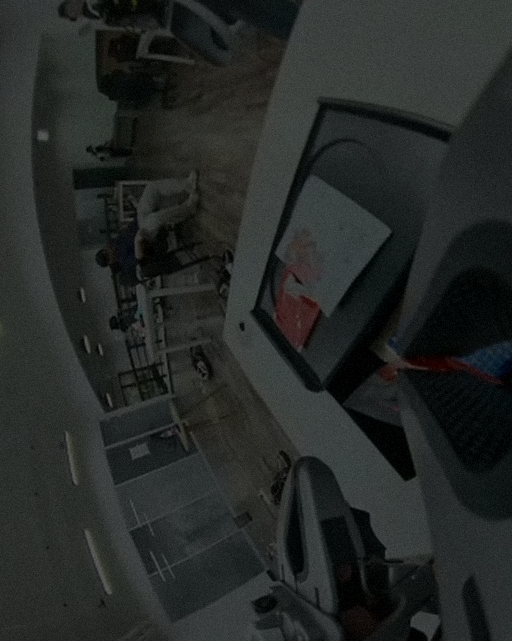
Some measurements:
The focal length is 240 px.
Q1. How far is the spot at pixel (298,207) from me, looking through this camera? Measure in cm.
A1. 21.2cm

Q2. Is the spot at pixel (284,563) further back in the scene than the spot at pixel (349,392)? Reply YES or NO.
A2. NO

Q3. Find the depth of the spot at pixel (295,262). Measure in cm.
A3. 21.7cm

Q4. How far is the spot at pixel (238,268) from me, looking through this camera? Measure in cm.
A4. 48.3cm

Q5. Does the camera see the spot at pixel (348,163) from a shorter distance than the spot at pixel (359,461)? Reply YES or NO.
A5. YES

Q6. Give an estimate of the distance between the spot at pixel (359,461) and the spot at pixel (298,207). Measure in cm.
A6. 33.0cm

